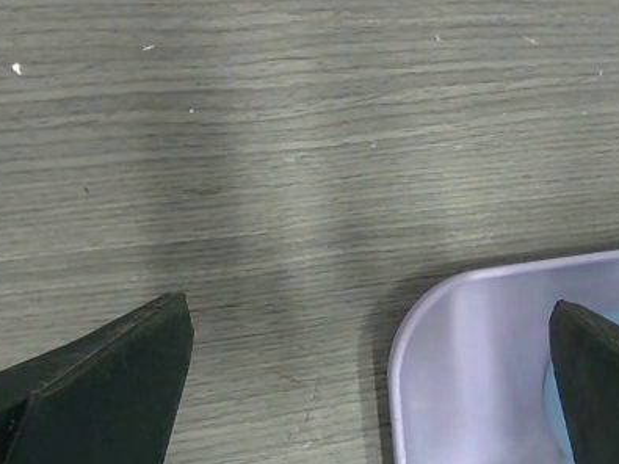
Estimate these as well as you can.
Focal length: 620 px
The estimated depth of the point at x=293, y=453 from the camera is 7.9 inches.
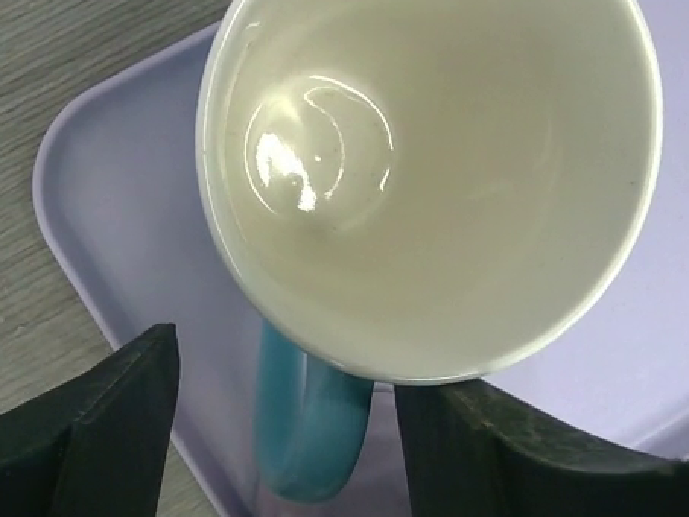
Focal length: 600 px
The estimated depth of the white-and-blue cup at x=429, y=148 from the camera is 5.6 inches.
